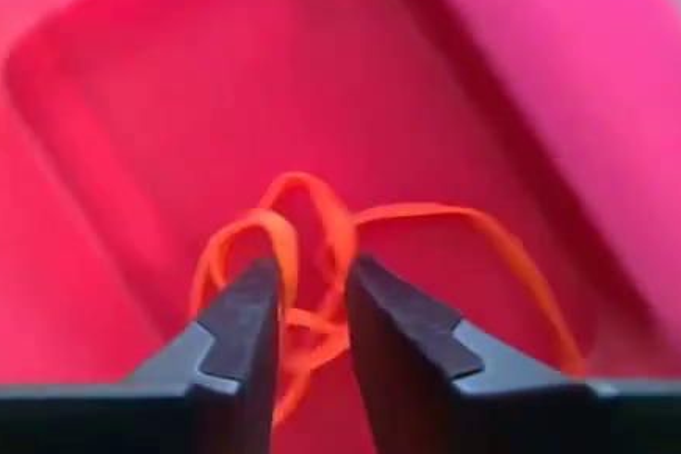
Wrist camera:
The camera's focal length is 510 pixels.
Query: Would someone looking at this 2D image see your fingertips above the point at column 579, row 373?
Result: yes
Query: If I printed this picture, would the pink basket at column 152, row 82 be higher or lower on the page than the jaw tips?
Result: higher
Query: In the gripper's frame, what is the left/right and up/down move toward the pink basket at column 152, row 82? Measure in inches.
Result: 1.7 left, then 1.3 up
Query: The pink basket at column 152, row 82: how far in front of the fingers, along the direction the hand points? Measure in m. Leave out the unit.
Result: 0.046
